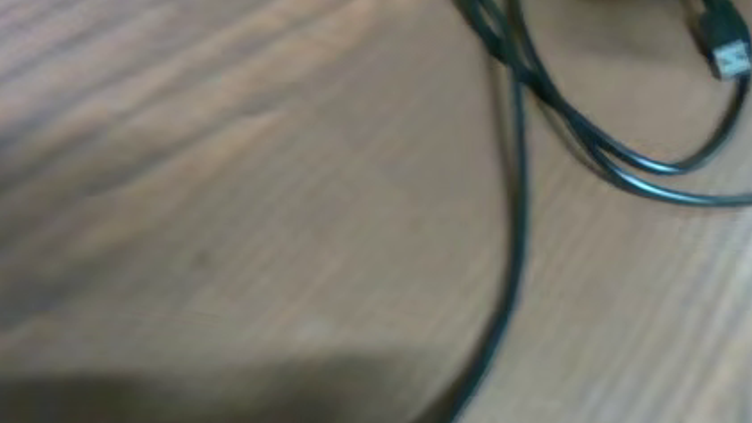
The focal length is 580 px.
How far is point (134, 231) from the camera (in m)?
0.161
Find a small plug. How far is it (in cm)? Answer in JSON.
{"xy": [726, 36], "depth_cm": 25.0}
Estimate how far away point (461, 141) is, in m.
0.204
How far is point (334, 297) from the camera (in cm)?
17.0
